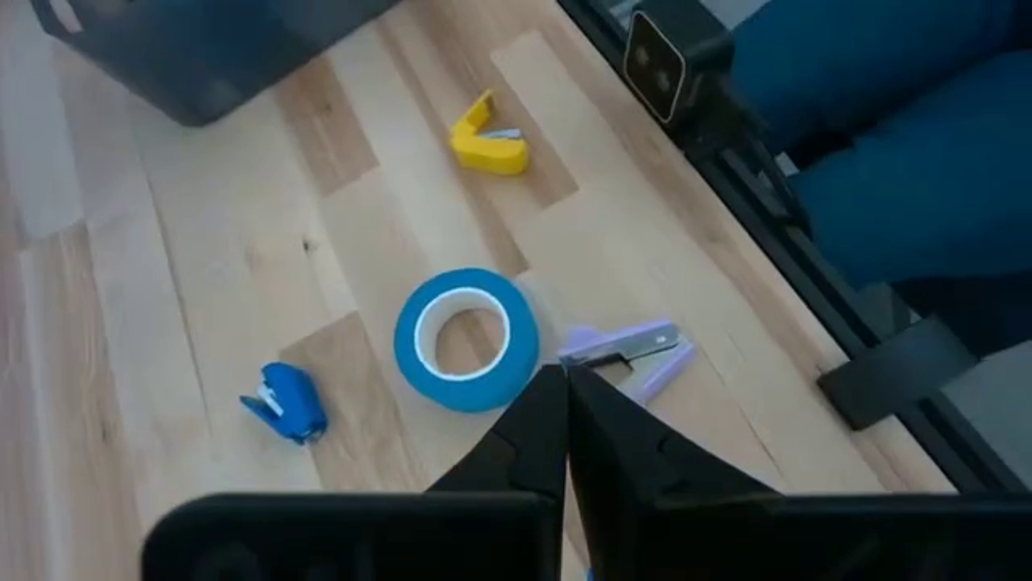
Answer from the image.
how wide would u say the roll at column 468, row 289 is -> 6.4 cm
how long is the blue V-shaped staple remover at column 287, row 409 -> 3.8 cm
How broad is the blue V-shaped staple remover at column 287, row 409? -> 2.7 cm
Any idea how far the pink staple remover at column 650, row 346 is from the blue V-shaped staple remover at column 287, row 409? -> 16.6 cm
